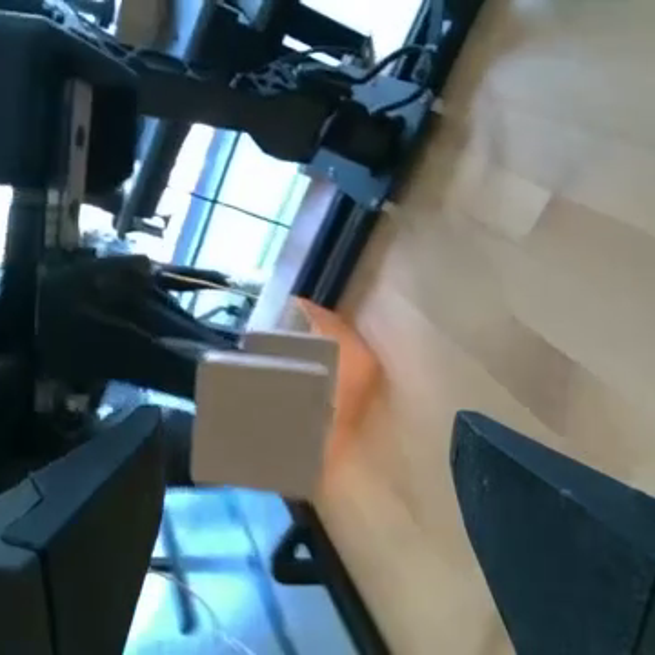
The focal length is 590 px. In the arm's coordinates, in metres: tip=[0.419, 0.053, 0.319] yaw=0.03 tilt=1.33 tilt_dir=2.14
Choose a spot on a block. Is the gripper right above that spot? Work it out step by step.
Block: at (262, 419)
Spot straight below the gripper: right of the image
Error right in the image ≈ -0.039 m
Error up in the image ≈ 0.023 m
Image right, in the arm's axes = (cos(yaw), sin(yaw)) = (cos(0.03), sin(0.03)) = (1.000, 0.030)
Image up, in the arm's axes = (-sin(yaw), cos(yaw)) = (-0.030, 1.000)
Move = error right * image right + error up * image up = -0.039 * (1.000, 0.030) + 0.023 * (-0.030, 1.000) = (-0.040, 0.022) m
Target = tip + move = (0.419, 0.053) + (-0.040, 0.022) = (0.379, 0.075) m
Length of the move = sqrt((-0.040)^2 + 0.022^2) = 0.046 m
Lined up (within 0.02 m)? 0.046 >= 0.02, so no
